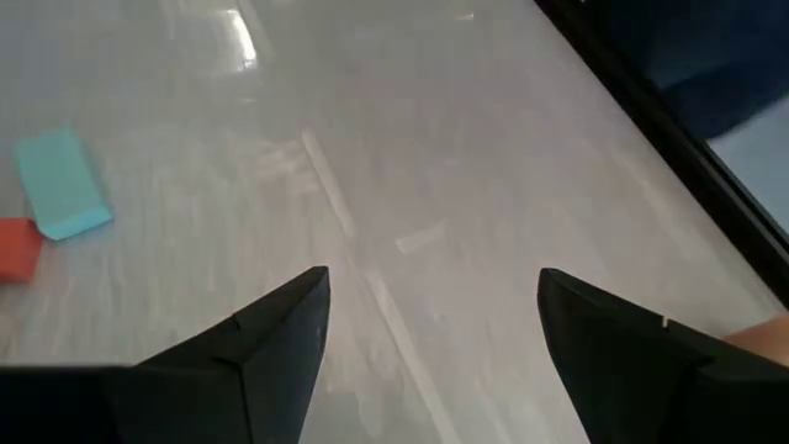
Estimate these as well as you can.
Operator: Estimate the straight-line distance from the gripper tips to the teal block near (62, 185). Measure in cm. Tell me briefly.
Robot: Distance from the claw tips to the teal block near (62, 185) is estimated at 22.0 centimetres.
